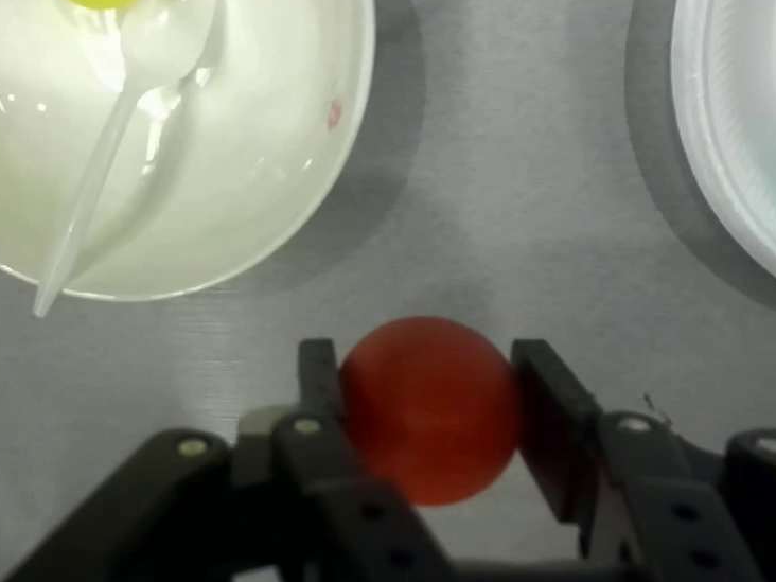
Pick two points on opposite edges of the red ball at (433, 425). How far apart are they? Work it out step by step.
Actual size ≈ 3.9 cm
Opposite edges: (420, 317), (443, 503)
Size in pixels = √((443 − 420)² + (503 − 317)²) = 187 px
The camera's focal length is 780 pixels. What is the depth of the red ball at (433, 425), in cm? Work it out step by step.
Depth = focal length × actual size / size in pixels = 780 × 3.9 / 187 = 16.3 cm
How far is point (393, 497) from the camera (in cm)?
10.0
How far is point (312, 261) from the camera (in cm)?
33.5
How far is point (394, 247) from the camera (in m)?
0.326
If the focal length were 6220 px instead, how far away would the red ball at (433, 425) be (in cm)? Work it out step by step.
Depth = focal length × actual size / size in pixels = 6220 × 3.9 / 187 = 129.7 cm
